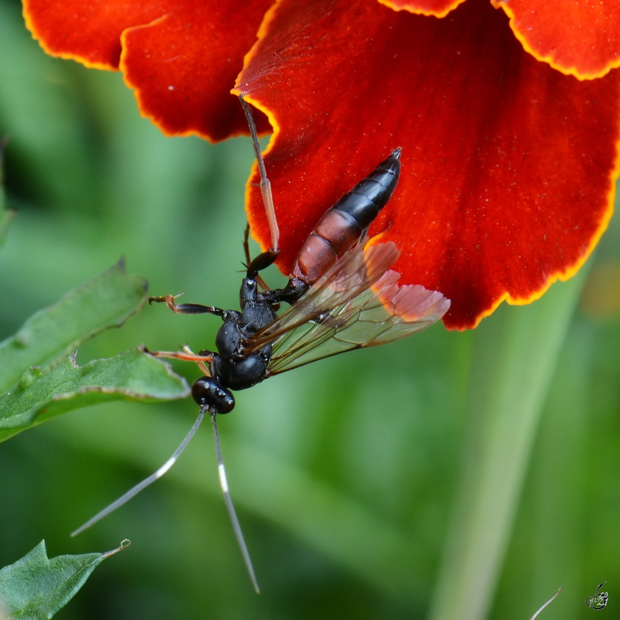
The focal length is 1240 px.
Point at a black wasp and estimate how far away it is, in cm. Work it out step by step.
Location: (315, 315)
Edge pixels: (77, 531), (397, 148)
Apparent size = √((397 − 77)² + (531 − 148)²) = 499 px
True size ≈ 1.8 cm
Distance from the camera = focal length × true size ÷ apparent size = 1240 × 1.8 ÷ 499 = 4.5 cm
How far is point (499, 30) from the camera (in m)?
0.037
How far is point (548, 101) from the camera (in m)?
0.036
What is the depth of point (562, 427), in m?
0.060
